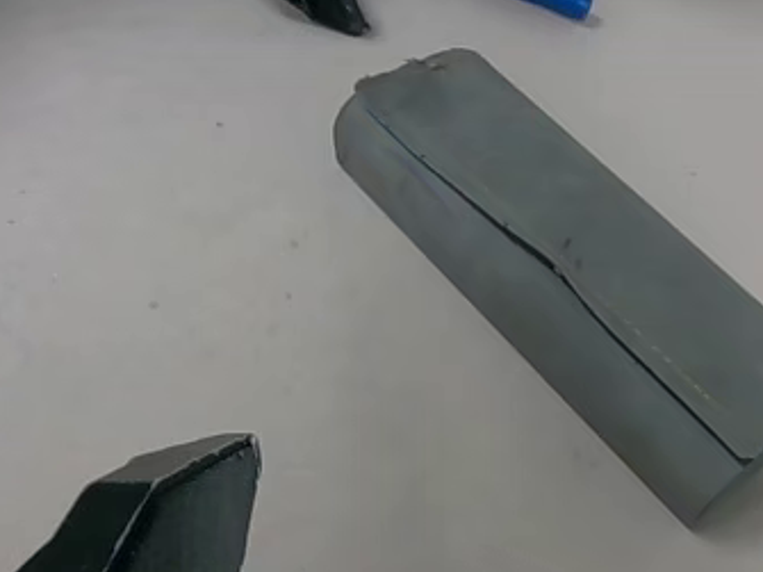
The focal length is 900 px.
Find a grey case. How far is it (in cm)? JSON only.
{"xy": [693, 381], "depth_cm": 21.3}
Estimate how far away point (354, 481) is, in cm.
21.3
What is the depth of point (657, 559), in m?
0.214
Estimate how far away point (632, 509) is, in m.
0.221
